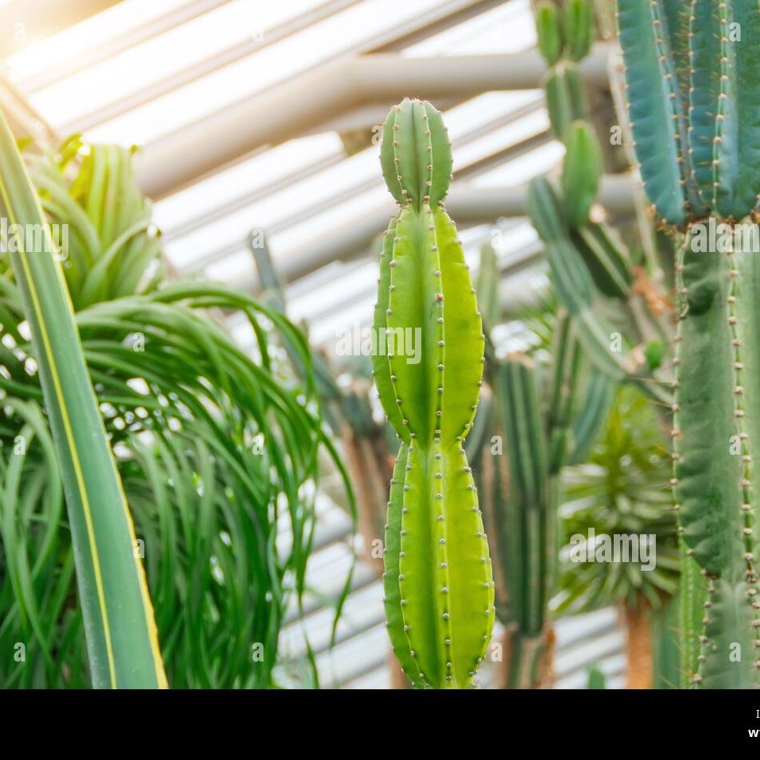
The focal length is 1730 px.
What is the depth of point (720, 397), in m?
1.83
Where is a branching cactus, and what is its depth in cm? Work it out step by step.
Pixel: (430, 418)
Endpoints: (409, 99), (443, 687)
Apparent span = sqrt((443 - 409)**2 + (687 - 99)**2) = 589 px
Real span ~ 52.0 cm
Depth = focal length * real span / apparent span = 1730 * 52.0 / 589 = 152.7 cm
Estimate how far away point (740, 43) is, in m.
1.93
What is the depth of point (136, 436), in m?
1.81
